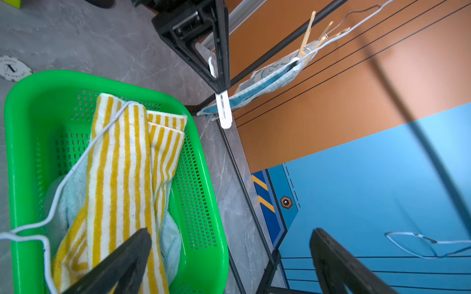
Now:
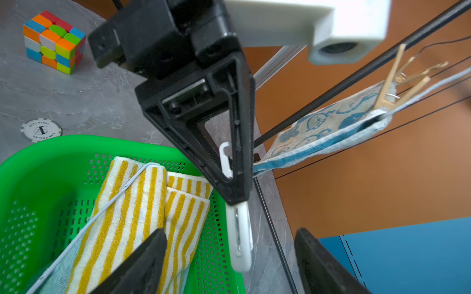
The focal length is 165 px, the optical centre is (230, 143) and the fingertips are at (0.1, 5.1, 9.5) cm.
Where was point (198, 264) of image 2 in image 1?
[178, 182]
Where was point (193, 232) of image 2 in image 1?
[173, 155]
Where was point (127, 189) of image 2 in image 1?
[116, 120]
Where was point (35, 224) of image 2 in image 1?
[39, 147]
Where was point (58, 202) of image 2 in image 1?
[52, 132]
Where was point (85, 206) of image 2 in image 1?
[75, 138]
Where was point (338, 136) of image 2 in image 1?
[273, 77]
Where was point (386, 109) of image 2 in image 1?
[301, 57]
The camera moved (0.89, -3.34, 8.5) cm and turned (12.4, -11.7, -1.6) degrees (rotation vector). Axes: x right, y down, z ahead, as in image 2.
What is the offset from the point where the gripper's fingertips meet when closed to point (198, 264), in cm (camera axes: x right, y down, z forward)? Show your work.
Same point in image 1: (178, 182)
Lens distortion: small, but non-square pixels can throw off triangulation
Depth ≈ 29.0 cm
Right of the camera ≈ -5.6 cm
Down from the camera ≈ 19.8 cm
Offset = (right, down, depth) − fingertips = (-5.6, 19.8, 29.0) − (0.1, 5.1, 9.5) = (-5.7, 14.7, 19.5) cm
If I closed now, would that point be between the fingertips? no
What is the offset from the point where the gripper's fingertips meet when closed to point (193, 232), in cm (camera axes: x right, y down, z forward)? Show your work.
Same point in image 1: (173, 155)
Lens distortion: small, but non-square pixels can throw off triangulation
Depth ≈ 25.2 cm
Right of the camera ≈ -5.6 cm
Down from the camera ≈ 12.6 cm
Offset = (right, down, depth) − fingertips = (-5.6, 12.6, 25.2) − (0.1, 5.1, 9.5) = (-5.7, 7.5, 15.7) cm
If I closed now, would that point be between the fingertips? no
